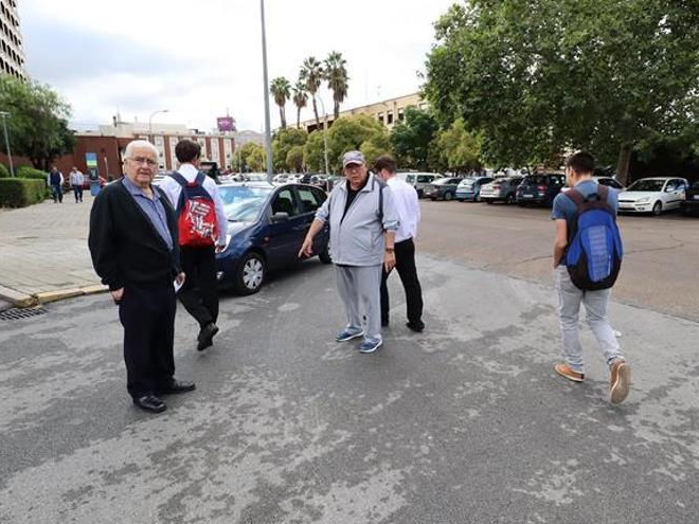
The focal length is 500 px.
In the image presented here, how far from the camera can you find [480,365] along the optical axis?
161 inches

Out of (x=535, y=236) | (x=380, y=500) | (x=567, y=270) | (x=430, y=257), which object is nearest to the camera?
(x=380, y=500)

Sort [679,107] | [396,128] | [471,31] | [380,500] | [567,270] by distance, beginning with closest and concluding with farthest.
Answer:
[380,500], [567,270], [679,107], [471,31], [396,128]

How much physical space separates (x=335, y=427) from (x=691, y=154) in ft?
77.7

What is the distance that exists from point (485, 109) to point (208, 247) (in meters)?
17.6

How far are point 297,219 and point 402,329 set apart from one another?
10.7 feet

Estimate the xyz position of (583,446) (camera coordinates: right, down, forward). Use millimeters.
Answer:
(1385, 1090, 2848)

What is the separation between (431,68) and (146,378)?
20.0 metres

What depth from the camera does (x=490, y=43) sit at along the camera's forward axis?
18.4 m

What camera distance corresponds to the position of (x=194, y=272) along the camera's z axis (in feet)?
15.3

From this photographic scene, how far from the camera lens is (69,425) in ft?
11.1

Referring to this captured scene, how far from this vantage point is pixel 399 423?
126 inches

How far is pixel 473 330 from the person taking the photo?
5032 mm

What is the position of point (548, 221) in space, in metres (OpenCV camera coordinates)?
(6.59, -1.34, 16.02)

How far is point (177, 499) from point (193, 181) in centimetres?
278

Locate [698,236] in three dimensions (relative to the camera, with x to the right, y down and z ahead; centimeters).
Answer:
(864, -63, 1169)

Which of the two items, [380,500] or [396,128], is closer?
[380,500]

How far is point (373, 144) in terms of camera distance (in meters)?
49.5

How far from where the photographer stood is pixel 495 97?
1943 cm

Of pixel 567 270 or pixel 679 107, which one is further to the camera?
pixel 679 107

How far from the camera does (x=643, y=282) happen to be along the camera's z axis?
6.99 meters

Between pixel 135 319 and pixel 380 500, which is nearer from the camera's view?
pixel 380 500

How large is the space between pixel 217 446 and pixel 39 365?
2.32 m
